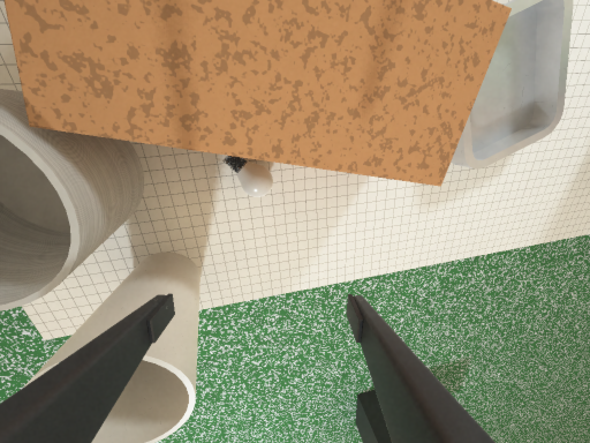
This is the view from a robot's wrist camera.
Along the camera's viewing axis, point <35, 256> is 14.2 centimetres out.
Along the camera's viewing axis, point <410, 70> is 11.2 centimetres out.
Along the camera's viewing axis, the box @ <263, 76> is 10.1 centimetres out.
